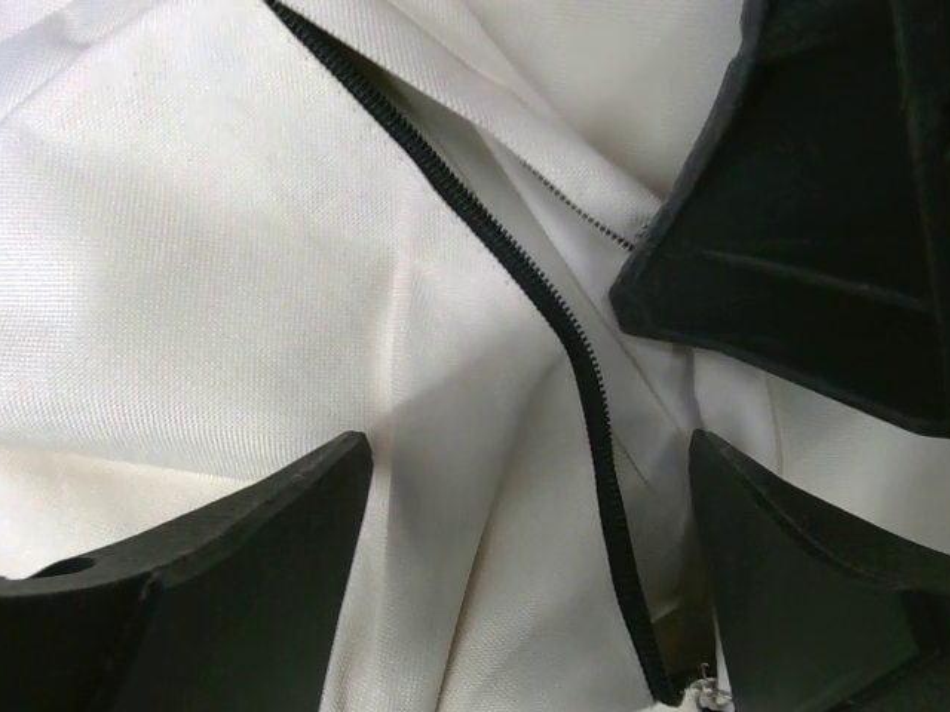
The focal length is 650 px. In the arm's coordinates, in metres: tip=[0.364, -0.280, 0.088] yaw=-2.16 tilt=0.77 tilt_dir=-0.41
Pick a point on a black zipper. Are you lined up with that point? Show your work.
Black zipper: pixel (517, 275)
Going straight down, the gripper lands at: (535, 436)
Error right in the image ≈ -0.004 m
Error up in the image ≈ 0.038 m
Image right, in the arm's axes = (cos(yaw), sin(yaw)) = (cos(-2.16), sin(-2.16)) = (-0.556, -0.831)
Image up, in the arm's axes = (-sin(yaw), cos(yaw)) = (0.831, -0.556)
Move = error right × image right + error up × image up = -0.004 × (-0.556, -0.831) + 0.038 × (0.831, -0.556) = (0.034, -0.018) m
Target = tip + move = (0.364, -0.280) + (0.034, -0.018) = (0.398, -0.298) m
Length of the move = √(0.034² + (-0.018)²) = 0.038 m
Lined up (within 0.02 m)? 0.038 ≥ 0.02, so no
